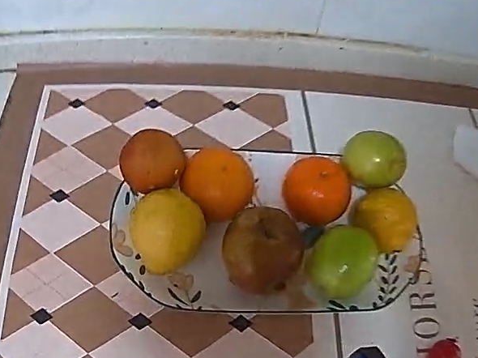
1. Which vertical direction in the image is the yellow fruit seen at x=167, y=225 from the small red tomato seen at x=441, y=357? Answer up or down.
up
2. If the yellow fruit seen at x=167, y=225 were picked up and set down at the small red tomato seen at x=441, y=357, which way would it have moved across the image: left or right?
right
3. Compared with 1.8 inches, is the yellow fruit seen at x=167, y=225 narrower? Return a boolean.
false
